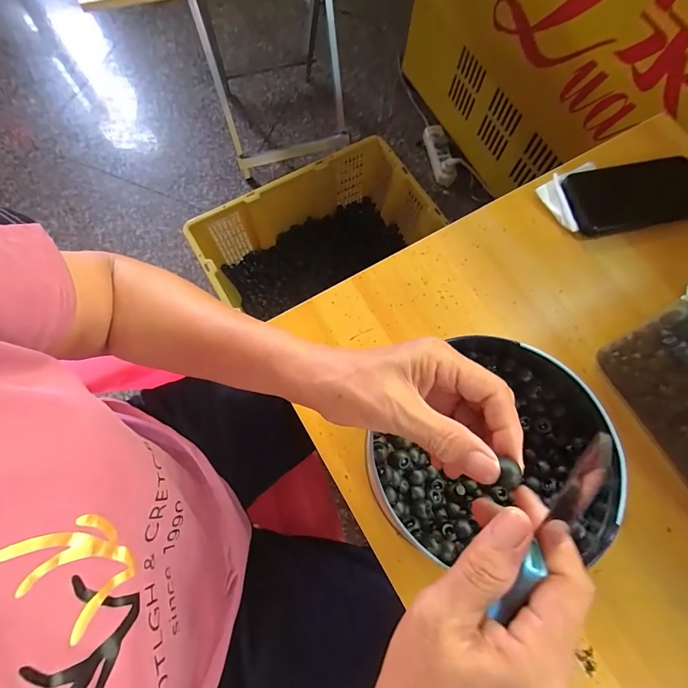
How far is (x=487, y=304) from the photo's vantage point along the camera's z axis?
0.401 m

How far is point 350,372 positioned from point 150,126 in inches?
48.77

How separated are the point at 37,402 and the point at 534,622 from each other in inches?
9.97

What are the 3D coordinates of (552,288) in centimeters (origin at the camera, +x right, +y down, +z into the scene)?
(22.8, -6.1, 40.9)

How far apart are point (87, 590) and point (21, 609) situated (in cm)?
3.0

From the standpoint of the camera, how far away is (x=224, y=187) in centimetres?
104.7

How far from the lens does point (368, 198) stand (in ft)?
3.126

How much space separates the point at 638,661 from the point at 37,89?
1750 millimetres

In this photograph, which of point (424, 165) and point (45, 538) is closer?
point (45, 538)

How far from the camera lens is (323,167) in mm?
794

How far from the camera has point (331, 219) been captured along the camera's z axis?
93.3 centimetres

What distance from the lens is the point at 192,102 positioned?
43.81 inches

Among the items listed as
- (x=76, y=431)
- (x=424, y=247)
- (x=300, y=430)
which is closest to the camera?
(x=76, y=431)

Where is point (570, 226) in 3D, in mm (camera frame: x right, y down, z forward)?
(258, -133, 426)

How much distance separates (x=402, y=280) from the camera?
1.328 ft

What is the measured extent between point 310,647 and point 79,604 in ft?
0.956

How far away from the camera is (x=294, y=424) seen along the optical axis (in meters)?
0.487

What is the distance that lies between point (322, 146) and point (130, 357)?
906 millimetres

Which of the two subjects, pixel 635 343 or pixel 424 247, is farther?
pixel 424 247

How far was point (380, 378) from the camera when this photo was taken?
0.217 metres

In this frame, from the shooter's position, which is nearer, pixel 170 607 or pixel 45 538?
pixel 45 538

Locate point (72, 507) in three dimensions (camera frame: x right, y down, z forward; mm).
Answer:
(-133, 80, 183)

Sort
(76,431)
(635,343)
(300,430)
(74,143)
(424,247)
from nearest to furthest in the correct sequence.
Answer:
(76,431), (635,343), (424,247), (300,430), (74,143)
